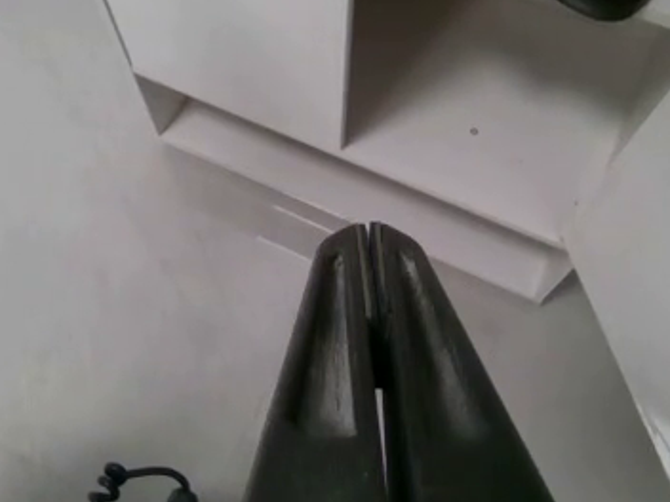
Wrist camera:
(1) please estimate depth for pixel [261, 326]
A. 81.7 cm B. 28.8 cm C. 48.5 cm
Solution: A
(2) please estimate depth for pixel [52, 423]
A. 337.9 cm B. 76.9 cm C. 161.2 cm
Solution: B
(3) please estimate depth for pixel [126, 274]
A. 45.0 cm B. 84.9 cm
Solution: B
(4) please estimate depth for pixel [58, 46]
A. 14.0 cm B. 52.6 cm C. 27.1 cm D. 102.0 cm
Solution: D
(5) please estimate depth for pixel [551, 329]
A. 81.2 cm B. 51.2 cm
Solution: A
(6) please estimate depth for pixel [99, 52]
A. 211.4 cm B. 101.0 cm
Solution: B
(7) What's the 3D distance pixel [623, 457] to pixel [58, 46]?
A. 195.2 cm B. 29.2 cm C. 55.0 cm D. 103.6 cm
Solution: D
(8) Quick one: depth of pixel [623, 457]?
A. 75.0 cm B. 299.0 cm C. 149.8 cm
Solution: A
